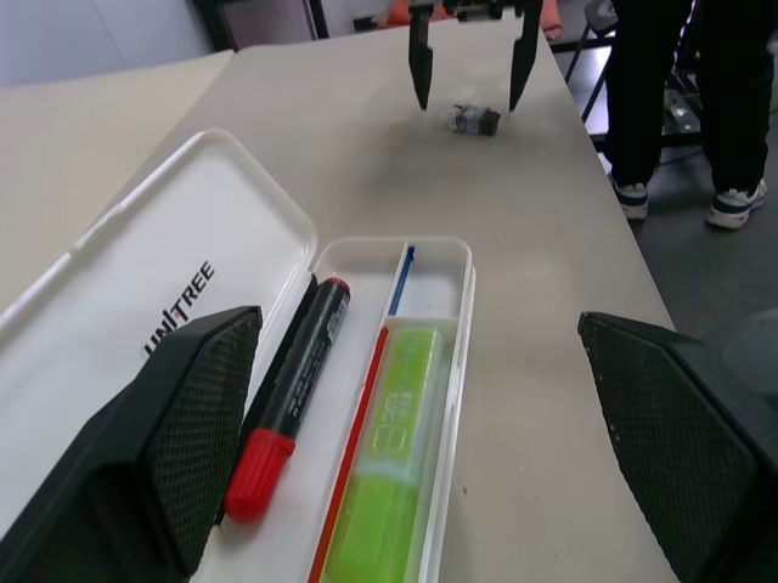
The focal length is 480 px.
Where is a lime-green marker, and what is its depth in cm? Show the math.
Pixel: (373, 528)
Edge pixels: (359, 450), (424, 462)
Size in pixels = √((424 - 359)² + (462 - 450)²) = 66 px
Actual size ≈ 2.5 cm
Distance = focal length · actual size / size in pixels = 480 · 2.5 / 66 = 18.2 cm
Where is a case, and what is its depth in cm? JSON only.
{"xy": [212, 215], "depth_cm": 22.9}
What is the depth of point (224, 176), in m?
0.241
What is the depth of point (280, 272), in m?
0.261
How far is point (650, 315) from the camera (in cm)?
22.4
